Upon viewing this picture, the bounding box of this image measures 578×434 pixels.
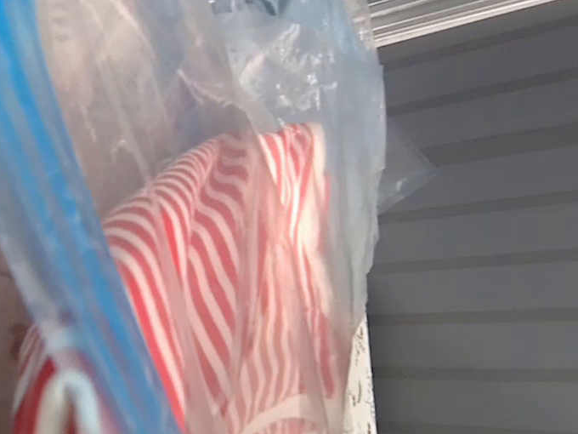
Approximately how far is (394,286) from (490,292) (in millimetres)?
95

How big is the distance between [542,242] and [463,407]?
182 millimetres

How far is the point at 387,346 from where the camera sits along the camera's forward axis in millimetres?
723

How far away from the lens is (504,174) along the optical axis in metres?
0.71

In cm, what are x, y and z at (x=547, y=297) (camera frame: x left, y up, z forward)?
(-25.0, -7.7, 68.4)

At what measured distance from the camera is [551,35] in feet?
2.36

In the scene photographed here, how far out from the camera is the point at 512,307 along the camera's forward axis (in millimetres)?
691

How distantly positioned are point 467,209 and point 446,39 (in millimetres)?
193

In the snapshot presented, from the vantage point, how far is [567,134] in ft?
2.30

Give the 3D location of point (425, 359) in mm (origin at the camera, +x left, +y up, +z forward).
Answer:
(-141, -149, 709)

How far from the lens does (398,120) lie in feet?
2.48

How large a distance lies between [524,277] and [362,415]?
225mm

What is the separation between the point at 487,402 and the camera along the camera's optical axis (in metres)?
0.69

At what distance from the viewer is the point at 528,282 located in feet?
2.27

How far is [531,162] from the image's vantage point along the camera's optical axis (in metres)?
0.71

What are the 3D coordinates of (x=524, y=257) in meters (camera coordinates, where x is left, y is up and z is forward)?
(-0.233, -0.040, 0.696)
